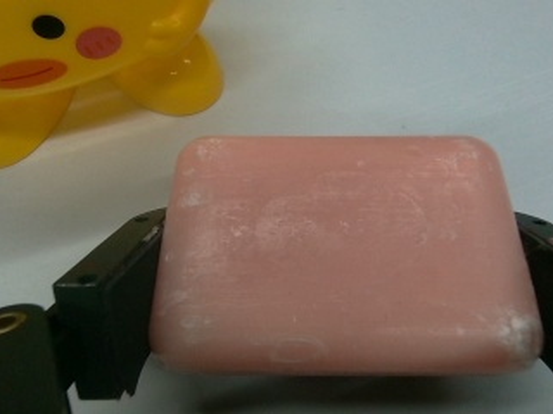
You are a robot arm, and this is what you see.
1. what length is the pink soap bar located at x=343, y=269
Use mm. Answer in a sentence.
Taking its longest dimension, the pink soap bar located at x=343, y=269 measures about 70 millimetres.
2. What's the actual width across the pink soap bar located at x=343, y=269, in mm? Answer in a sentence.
Measured across, the pink soap bar located at x=343, y=269 comes to 47 millimetres.
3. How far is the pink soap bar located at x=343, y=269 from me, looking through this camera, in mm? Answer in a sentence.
The estimated depth of the pink soap bar located at x=343, y=269 from the camera is 69 millimetres.
